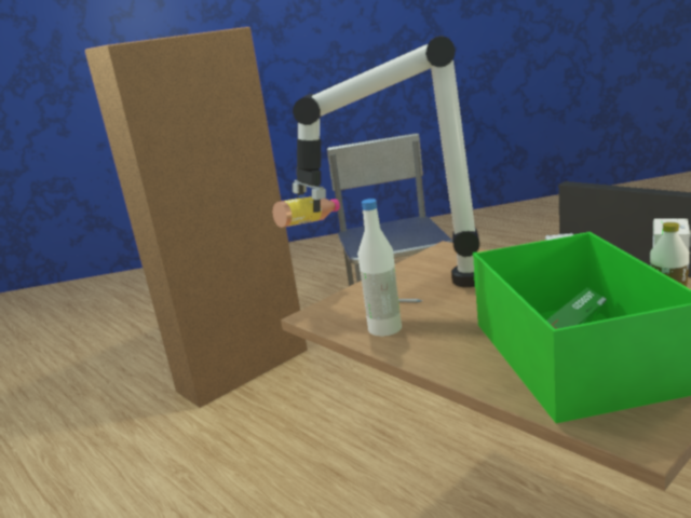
Q1. How much distance lies between pixel [526, 257] and the bottle @ [301, 210], point to point? (in feet) Digits only.
A1. 1.8

Q2. Tell me whether the bottle @ [301, 210] is closer to the camera than pixel [601, 337]. (Y/N)
A2. N

Q3. Estimate how far from the lens pixel [526, 257] is. (in feet) Digits only.
A3. 4.4

Q4. Does pixel [606, 515] fall at a range of less than 10 ft from the camera? (Y/N)
A4. Y

Q5. is pixel [567, 371] further away than 5 ft from cam
(Y/N)
A5. N

Q6. What's the distance to pixel [611, 378] from the camera position? (in feet) Digits only.
A6. 3.3

Q7. Report the depth value at pixel [462, 241]. (in feet) Digits only.
A7. 5.0

